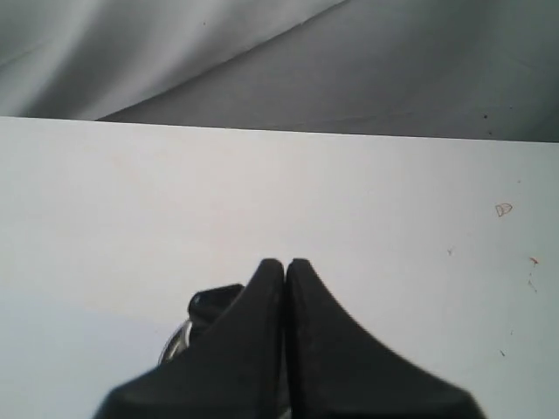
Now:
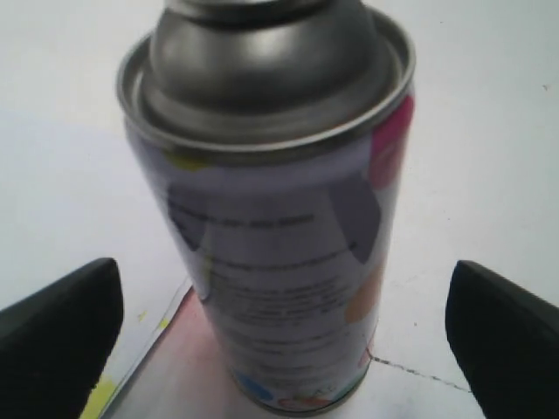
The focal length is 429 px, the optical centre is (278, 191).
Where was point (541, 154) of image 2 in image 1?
[447, 316]
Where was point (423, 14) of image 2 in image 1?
[355, 185]
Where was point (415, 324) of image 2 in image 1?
out of view
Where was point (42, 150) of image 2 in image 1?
[51, 338]
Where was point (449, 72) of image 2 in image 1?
[377, 241]
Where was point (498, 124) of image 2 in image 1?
[415, 289]
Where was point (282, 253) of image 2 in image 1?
out of view
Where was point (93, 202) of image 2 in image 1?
[98, 387]
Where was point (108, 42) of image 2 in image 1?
[102, 222]
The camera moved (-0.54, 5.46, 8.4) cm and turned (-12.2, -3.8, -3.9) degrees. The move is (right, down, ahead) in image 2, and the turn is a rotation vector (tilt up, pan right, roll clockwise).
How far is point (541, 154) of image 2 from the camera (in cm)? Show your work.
In image 1: (447, 316)
Lens distortion: small
Without the rotation = (447, 316) rotated by (12.2, 3.8, 3.9) degrees = (467, 235)
Shift in y = 235 − 154 = 81 px
Pixels from centre = 235 − 191 = 44 px
Depth = (focal length × move down − pixels from centre × move ahead) / shift = (429 × 5.46 − 44 × 8.4) / 81 = (2342.34 − 369.6) / 81 = 1972.74 / 81 = 24.4 cm
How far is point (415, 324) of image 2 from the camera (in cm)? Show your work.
In image 1: out of view, so can't triangulate
Estimated depth ≈ 18.4 cm
